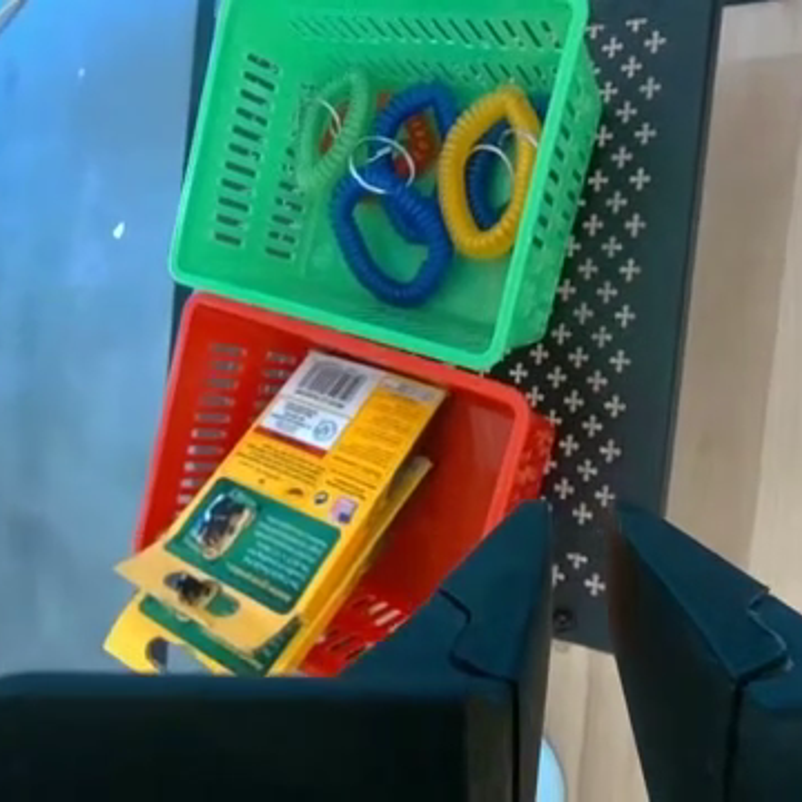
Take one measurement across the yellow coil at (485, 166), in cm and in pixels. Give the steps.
True size ~ 6.0 cm
Edges: (464, 253), (505, 88)
Size in pixels = sqrt((505 - 464)**2 + (253 - 88)**2) = 170 px
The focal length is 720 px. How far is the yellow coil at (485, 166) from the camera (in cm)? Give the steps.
Distance from the camera = focal length * true size / size in pixels = 720 * 6.0 / 170 = 25.4 cm
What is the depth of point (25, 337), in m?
2.101
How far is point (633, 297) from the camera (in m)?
0.251
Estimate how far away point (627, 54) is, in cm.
25.5
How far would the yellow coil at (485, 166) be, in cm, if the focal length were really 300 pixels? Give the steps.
Distance from the camera = focal length * true size / size in pixels = 300 * 6.0 / 170 = 10.6 cm
